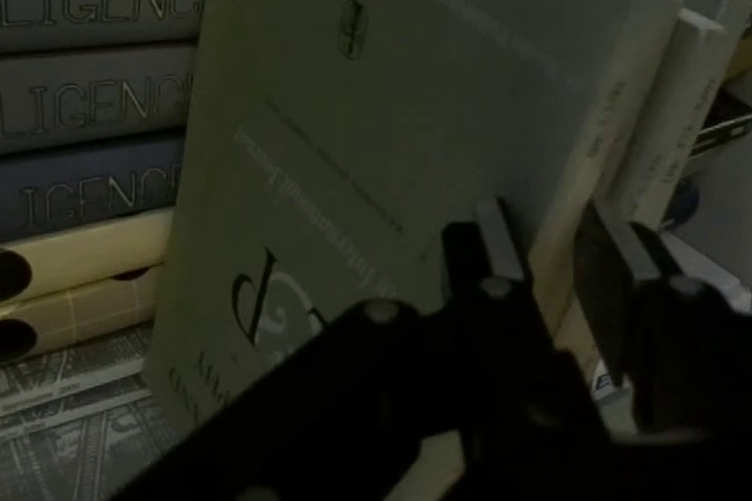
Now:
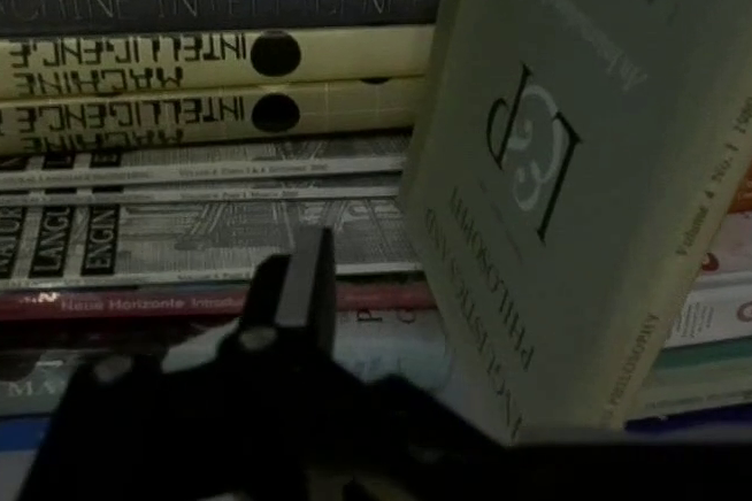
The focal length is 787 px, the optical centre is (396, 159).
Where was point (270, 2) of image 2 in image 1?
out of view
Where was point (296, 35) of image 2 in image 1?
[21, 248]
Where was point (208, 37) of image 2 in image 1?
out of view
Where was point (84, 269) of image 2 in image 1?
out of view
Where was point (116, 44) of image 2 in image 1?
out of view
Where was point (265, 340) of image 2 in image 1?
on the gripper
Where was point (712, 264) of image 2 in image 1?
hidden
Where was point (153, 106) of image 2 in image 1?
out of view
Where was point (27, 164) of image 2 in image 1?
out of view
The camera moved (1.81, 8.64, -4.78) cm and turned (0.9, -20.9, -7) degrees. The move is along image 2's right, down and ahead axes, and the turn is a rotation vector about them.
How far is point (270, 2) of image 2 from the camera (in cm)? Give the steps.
In image 1: out of view, so can't triangulate
Depth by eye ≈ 35.5 cm
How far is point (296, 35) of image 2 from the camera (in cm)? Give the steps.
In image 1: (21, 248)
Lens distortion: small
Corrected for the turn = (21, 248) rotated by (-0.9, 20.9, 7) degrees = (324, 226)
Shift in y = 226 - 35 = 191 px
Pixels from centre = 226 - 159 = 67 px
Depth = (focal length · move down - pixels from centre · move ahead) / shift = (787 · 8.64 - 67 · (-4.78)) / 191 = (6799.68 - (-320.26)) / 191 = 7119.94 / 191 = 37.3 cm
